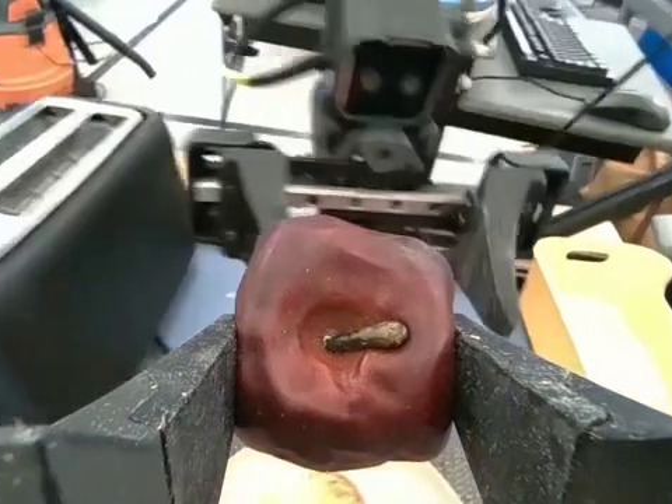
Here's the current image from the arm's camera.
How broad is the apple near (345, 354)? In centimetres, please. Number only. 4.4
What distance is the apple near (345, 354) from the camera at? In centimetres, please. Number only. 9.0
